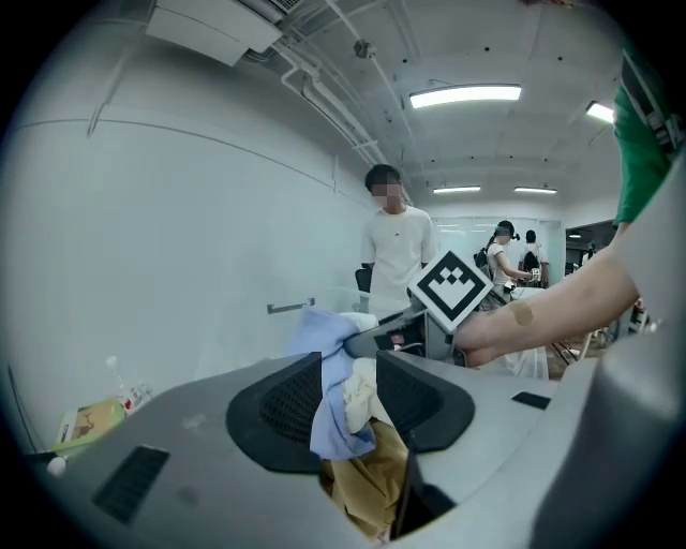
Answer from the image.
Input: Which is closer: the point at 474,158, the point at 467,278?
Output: the point at 467,278
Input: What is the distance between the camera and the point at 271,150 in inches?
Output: 51.2 in
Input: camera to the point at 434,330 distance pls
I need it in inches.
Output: 6.0 in
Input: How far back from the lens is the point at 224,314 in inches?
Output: 42.1 in
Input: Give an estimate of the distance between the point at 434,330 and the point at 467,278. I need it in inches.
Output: 2.5 in
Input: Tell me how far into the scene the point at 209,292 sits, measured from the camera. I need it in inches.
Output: 38.2 in
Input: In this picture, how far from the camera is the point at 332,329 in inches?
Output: 8.6 in
